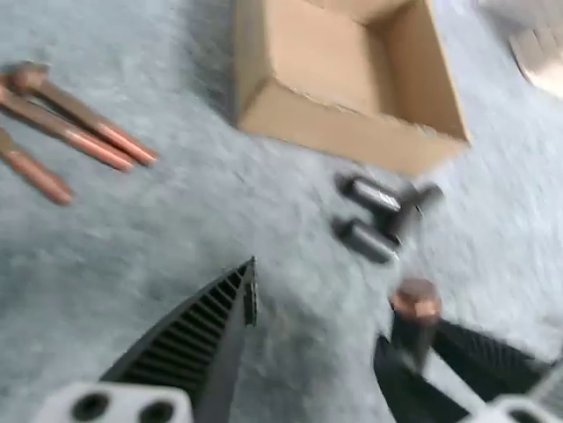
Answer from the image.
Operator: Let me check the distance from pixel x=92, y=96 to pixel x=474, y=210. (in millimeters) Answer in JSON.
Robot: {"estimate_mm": 294}
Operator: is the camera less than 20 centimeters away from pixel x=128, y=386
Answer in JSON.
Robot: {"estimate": true}
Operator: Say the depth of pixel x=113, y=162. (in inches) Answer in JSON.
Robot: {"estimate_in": 8.0}
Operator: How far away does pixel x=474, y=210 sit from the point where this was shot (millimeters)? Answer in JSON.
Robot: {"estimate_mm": 332}
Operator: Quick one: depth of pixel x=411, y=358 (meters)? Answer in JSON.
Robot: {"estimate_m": 0.162}
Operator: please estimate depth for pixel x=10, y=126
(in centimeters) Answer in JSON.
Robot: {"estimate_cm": 19.2}
